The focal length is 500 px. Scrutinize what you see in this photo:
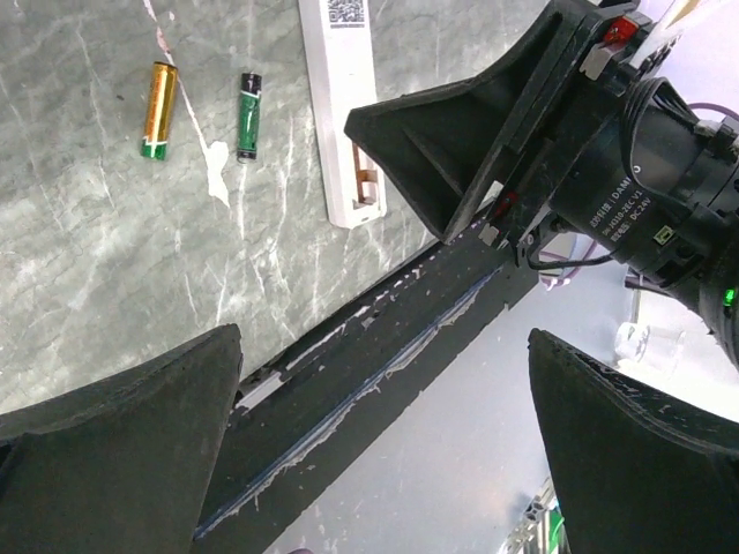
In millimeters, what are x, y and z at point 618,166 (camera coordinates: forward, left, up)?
(173, -89, 40)

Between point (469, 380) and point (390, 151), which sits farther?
point (469, 380)

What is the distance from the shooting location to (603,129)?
0.17m

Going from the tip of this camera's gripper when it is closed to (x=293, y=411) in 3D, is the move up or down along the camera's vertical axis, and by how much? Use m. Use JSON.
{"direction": "down", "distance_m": 0.073}

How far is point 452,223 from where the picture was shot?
205 millimetres

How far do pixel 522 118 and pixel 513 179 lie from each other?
0.114 ft

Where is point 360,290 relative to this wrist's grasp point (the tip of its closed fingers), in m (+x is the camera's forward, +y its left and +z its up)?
(0.213, 0.010, 0.009)

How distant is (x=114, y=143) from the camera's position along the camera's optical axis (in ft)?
0.75

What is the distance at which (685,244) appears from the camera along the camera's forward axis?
0.556ft

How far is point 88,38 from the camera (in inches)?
8.37

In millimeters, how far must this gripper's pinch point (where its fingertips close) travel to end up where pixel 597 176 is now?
102

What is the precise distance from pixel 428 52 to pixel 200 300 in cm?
23.2

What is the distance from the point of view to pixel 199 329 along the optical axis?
280mm

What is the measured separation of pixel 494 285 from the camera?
0.49m

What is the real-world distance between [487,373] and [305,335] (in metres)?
0.26

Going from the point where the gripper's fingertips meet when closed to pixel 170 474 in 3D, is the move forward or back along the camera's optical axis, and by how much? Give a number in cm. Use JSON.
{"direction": "back", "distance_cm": 4.3}

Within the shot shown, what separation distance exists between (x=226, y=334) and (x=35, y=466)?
0.243 ft

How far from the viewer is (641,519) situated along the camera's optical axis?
0.251 ft

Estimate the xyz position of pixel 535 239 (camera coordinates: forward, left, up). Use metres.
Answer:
(0.511, -0.174, 0.039)

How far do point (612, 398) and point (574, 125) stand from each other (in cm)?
11.2

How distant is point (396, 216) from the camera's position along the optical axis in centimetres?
37.1

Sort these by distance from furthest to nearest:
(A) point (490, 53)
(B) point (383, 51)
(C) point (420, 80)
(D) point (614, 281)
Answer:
(D) point (614, 281) > (A) point (490, 53) > (C) point (420, 80) > (B) point (383, 51)

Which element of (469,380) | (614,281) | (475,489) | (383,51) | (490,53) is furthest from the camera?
(614,281)

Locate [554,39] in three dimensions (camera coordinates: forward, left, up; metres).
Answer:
(0.153, -0.058, 0.075)

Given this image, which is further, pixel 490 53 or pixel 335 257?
pixel 490 53

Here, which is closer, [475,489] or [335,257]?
[335,257]

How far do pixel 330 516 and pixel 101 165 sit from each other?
30.4 centimetres
